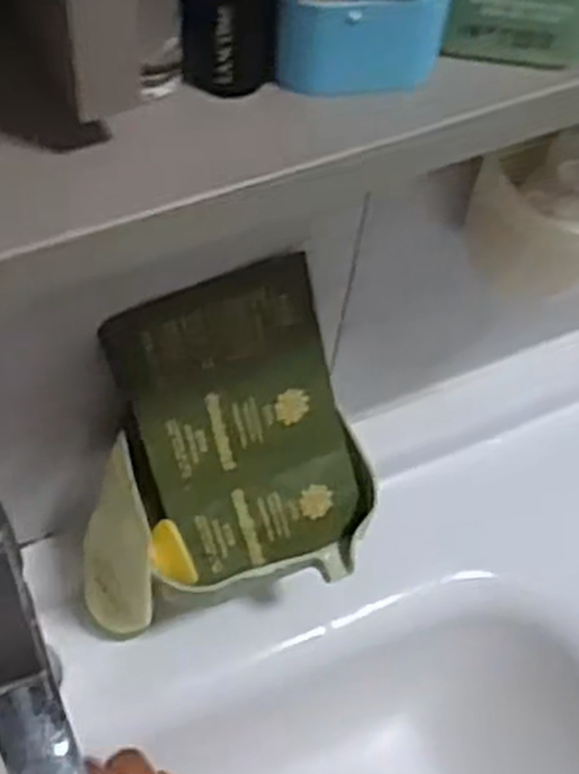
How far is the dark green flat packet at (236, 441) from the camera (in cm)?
48.6
